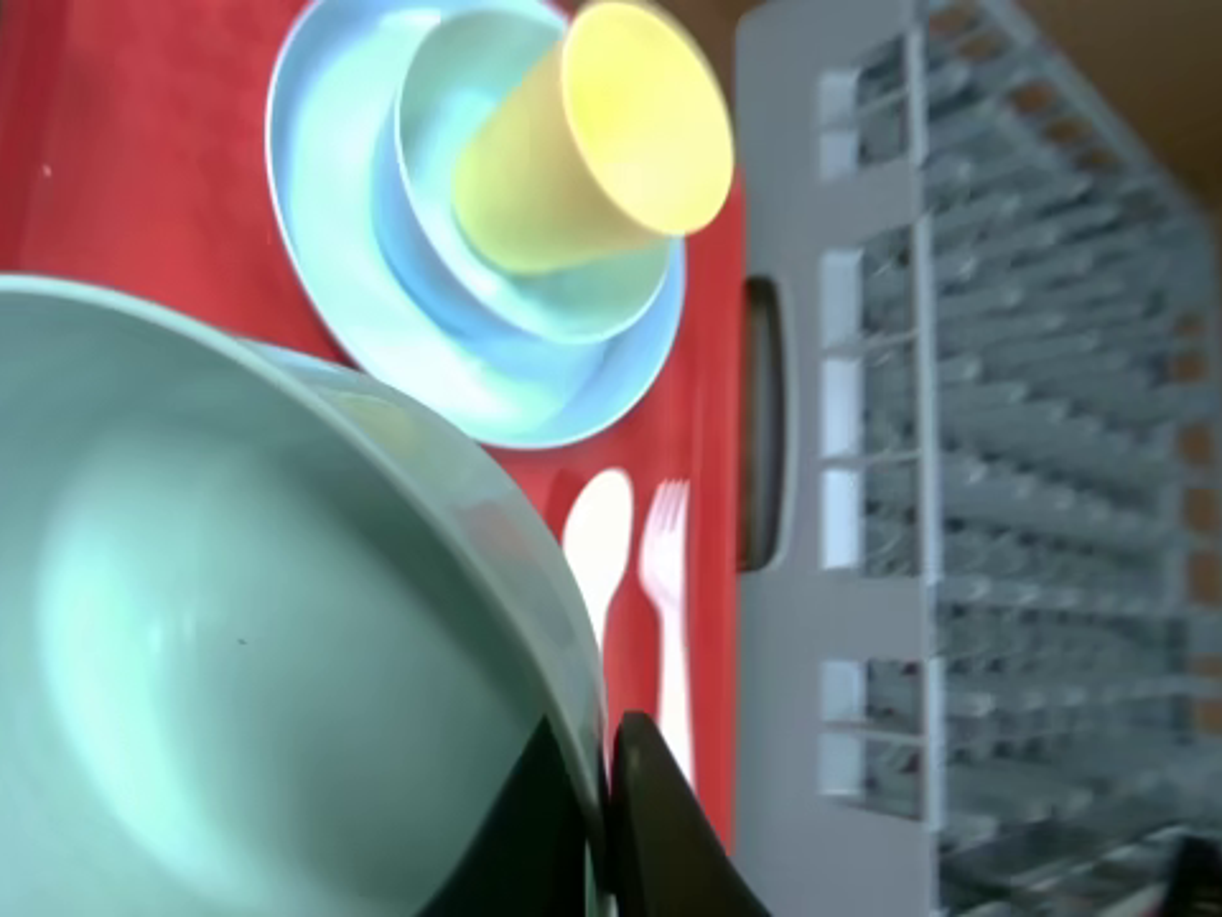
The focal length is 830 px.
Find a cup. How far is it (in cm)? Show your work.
Pixel: (630, 194)
Endpoints: (510, 270), (700, 54)
Size in the image = sqrt((700 - 510)^2 + (270 - 54)^2) = 288 px
Physical size ≈ 9.9 cm
Distance = focal length * physical size / size in the image = 830 * 9.9 / 288 = 28.5 cm
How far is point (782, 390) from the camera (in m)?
0.404
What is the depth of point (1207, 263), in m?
0.709
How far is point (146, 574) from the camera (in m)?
0.133
